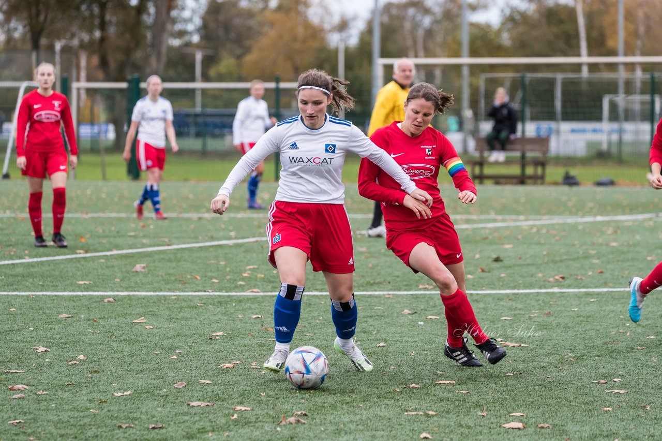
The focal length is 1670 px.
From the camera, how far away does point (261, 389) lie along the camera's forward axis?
919 cm

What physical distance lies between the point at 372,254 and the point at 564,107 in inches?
1230

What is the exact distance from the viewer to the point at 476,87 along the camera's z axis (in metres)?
53.4

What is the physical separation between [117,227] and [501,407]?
1560 cm

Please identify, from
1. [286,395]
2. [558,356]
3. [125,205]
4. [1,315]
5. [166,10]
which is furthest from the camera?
[166,10]

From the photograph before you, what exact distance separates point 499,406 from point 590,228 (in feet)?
52.1

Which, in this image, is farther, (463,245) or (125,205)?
(125,205)

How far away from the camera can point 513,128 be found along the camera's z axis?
136ft

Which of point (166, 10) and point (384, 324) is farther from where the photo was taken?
point (166, 10)

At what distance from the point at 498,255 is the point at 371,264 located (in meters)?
1.88

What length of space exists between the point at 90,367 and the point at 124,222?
15311 mm

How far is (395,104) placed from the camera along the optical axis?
20.3m

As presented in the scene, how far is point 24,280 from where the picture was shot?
15.4 metres

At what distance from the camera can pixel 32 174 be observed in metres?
18.9

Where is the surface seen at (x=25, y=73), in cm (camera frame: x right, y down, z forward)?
(-911, -441, 4994)

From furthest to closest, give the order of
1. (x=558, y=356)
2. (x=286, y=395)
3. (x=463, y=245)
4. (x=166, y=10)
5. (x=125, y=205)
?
(x=166, y=10)
(x=125, y=205)
(x=463, y=245)
(x=558, y=356)
(x=286, y=395)

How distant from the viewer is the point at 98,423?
7898 millimetres

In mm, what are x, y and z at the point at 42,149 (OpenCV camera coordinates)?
(-3228, -796, 18734)

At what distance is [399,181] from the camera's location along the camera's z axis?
998 cm

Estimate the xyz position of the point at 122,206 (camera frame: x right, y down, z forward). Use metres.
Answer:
(-3.71, -0.24, 29.86)

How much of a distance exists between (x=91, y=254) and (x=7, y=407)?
34.0 ft

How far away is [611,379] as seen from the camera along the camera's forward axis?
31.3 feet

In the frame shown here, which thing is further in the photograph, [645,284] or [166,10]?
[166,10]
